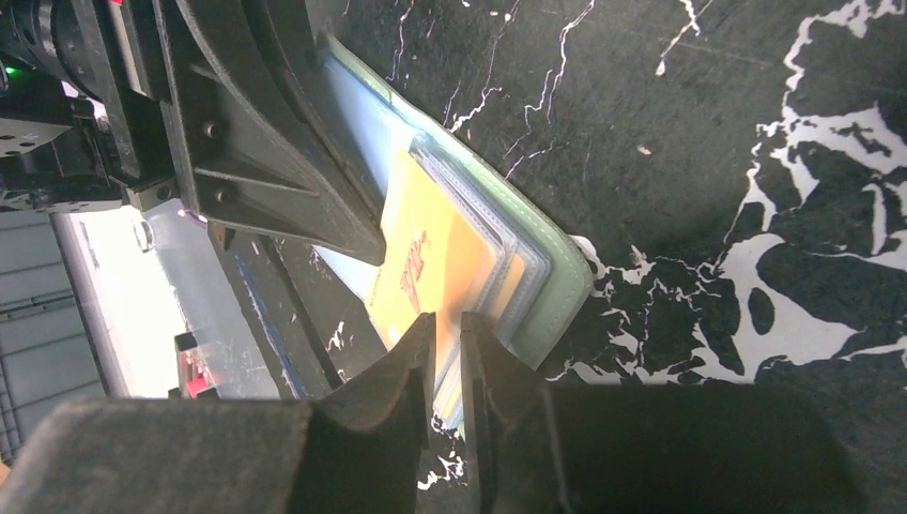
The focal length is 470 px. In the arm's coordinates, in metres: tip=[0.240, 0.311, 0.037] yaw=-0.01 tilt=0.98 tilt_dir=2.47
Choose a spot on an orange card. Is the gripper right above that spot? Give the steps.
Orange card: at (424, 262)
Going straight down, the gripper lands at: (454, 307)
Gap right in the picture ≈ -0.018 m
Gap up in the picture ≈ 0.011 m
Picture right, in the arm's axes = (cos(yaw), sin(yaw)) = (cos(-0.01), sin(-0.01)) = (1.000, -0.010)
Picture up, in the arm's axes = (-sin(yaw), cos(yaw)) = (0.010, 1.000)
Move = gap right × picture right + gap up × picture up = -0.018 × (1.000, -0.010) + 0.011 × (0.010, 1.000) = (-0.018, 0.011) m
Goal = tip + move = (0.240, 0.311) + (-0.018, 0.011) = (0.222, 0.322) m
Length of the move = √((-0.018)² + 0.011²) = 0.021 m
Lined up (within 0.02 m)? 0.021 ≥ 0.02, so no
